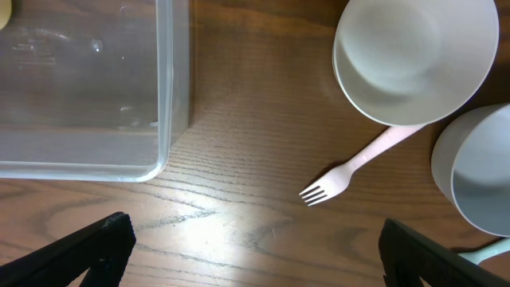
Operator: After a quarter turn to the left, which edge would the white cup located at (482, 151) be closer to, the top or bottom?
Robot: top
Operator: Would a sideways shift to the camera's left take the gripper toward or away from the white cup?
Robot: away from
